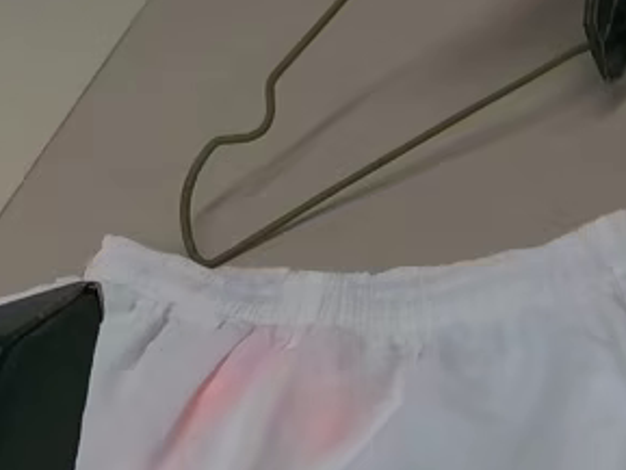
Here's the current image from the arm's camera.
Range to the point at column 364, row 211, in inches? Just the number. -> 15.9
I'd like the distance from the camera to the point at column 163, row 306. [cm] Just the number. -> 37.5
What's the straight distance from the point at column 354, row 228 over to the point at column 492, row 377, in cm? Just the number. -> 11.5
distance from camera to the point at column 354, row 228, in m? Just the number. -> 0.398
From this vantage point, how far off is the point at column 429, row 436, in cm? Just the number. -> 29.4
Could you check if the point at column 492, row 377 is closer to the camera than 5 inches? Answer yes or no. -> No.
